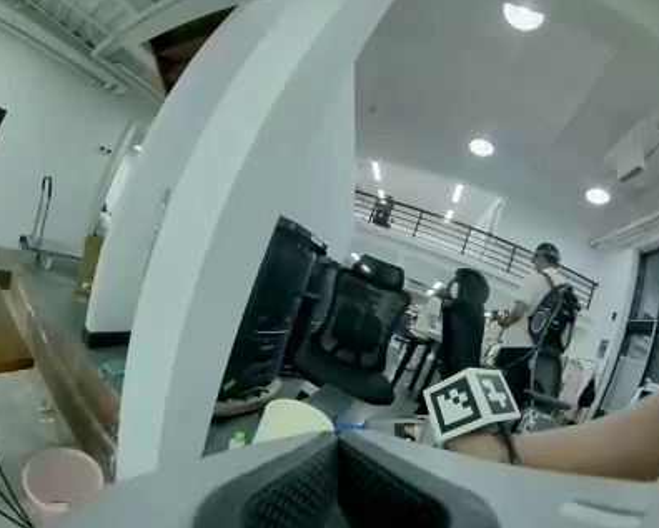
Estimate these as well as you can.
distance camera the mug at (293, 420)
Report lengths in metres.

0.245 m.

If I'm looking through this camera, how far away is point (270, 275) in metres?

1.162 m.

Need the farther of point (315, 367) and point (180, 109) from the camera.

Point (180, 109).

depth of point (511, 209)
Report lengths in metres.

6.369 m.

Tell me if point (528, 147) is beyond 10 m from the camera. Yes or no?

No.

